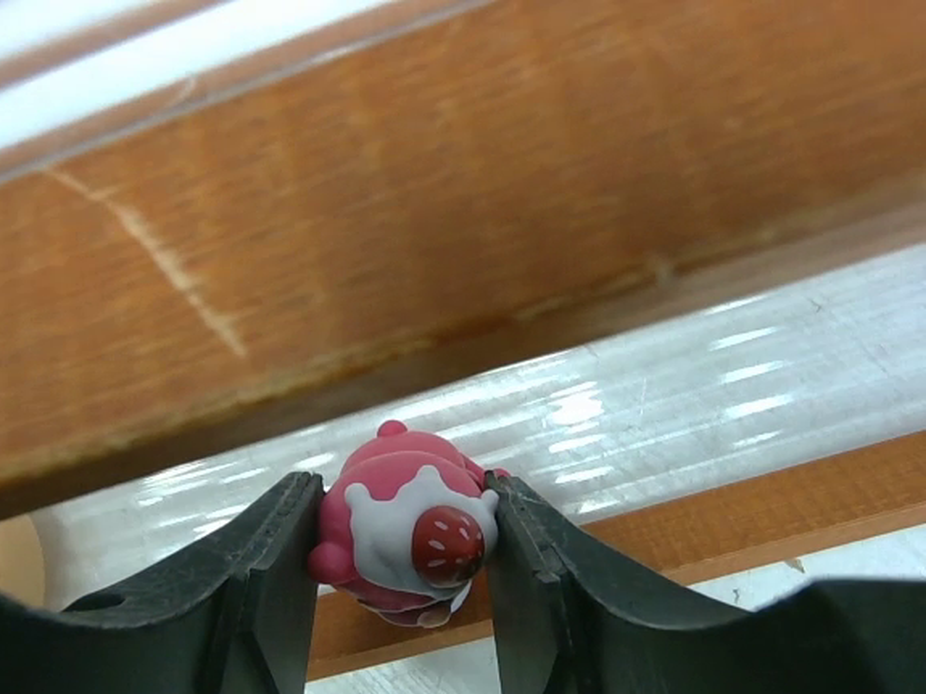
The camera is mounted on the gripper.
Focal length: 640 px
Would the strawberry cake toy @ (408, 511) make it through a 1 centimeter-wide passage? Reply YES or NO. NO
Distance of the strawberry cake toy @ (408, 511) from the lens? 11.4 centimeters
